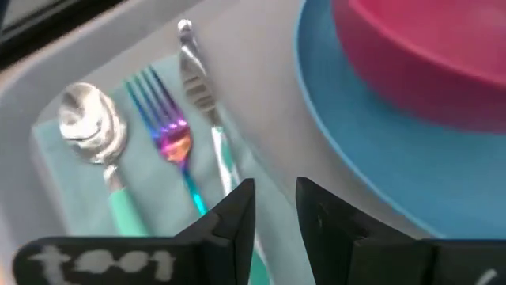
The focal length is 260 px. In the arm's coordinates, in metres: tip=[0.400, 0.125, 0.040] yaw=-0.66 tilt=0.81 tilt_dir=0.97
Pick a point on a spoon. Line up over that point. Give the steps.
Spoon: at (91, 127)
Spot straight below the gripper: (276, 209)
Error right in the image ~ -0.118 m
Error up in the image ~ 0.050 m
Image right, in the arm's axes = (cos(yaw), sin(yaw)) = (cos(-0.66), sin(-0.66)) = (0.790, -0.613)
Image up, in the arm's axes = (-sin(yaw), cos(yaw)) = (0.613, 0.790)
Move = error right * image right + error up * image up = -0.118 * (0.790, -0.613) + 0.050 * (0.613, 0.790) = (-0.063, 0.112) m
Goal = tip + move = (0.400, 0.125) + (-0.063, 0.112) = (0.337, 0.237) m
Distance to move = sqrt((-0.063)**2 + 0.112**2) = 0.129 m
Lined up before moving (within 0.02 m)? 0.129 >= 0.02, so no
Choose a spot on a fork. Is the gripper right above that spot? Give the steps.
Fork: at (171, 135)
Spot straight below the gripper: (276, 209)
Error right in the image ~ -0.066 m
Error up in the image ~ 0.045 m
Image right, in the arm's axes = (cos(yaw), sin(yaw)) = (cos(-0.66), sin(-0.66)) = (0.790, -0.613)
Image up, in the arm's axes = (-sin(yaw), cos(yaw)) = (0.613, 0.790)
Move = error right * image right + error up * image up = -0.066 * (0.790, -0.613) + 0.045 * (0.613, 0.790) = (-0.025, 0.076) m
Goal = tip + move = (0.400, 0.125) + (-0.025, 0.076) = (0.375, 0.201) m
Distance to move = sqrt((-0.025)**2 + 0.076**2) = 0.080 m
Lined up (within 0.02 m)? 0.080 >= 0.02, so no
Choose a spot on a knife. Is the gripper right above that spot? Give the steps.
Knife: at (198, 95)
Spot straight below the gripper: (276, 209)
Error right in the image ~ -0.052 m
Error up in the image ~ 0.076 m
Image right, in the arm's axes = (cos(yaw), sin(yaw)) = (cos(-0.66), sin(-0.66)) = (0.790, -0.613)
Image up, in the arm's axes = (-sin(yaw), cos(yaw)) = (0.613, 0.790)
Move = error right * image right + error up * image up = -0.052 * (0.790, -0.613) + 0.076 * (0.613, 0.790) = (0.006, 0.092) m
Goal = tip + move = (0.400, 0.125) + (0.006, 0.092) = (0.406, 0.217) m
Distance to move = sqrt(0.006**2 + 0.092**2) = 0.092 m
Lined up (within 0.02 m)? 0.092 >= 0.02, so no
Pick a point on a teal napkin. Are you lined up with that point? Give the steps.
Teal napkin: at (72, 181)
Spot straight below the gripper: (276, 209)
Error right in the image ~ -0.133 m
Error up in the image ~ 0.020 m
Image right, in the arm's axes = (cos(yaw), sin(yaw)) = (cos(-0.66), sin(-0.66)) = (0.790, -0.613)
Image up, in the arm's axes = (-sin(yaw), cos(yaw)) = (0.613, 0.790)
Move = error right * image right + error up * image up = -0.133 * (0.790, -0.613) + 0.020 * (0.613, 0.790) = (-0.093, 0.097) m
Goal = tip + move = (0.400, 0.125) + (-0.093, 0.097) = (0.307, 0.222) m
Distance to move = sqrt((-0.093)**2 + 0.097**2) = 0.134 m
Lined up (within 0.02 m)? 0.134 >= 0.02, so no
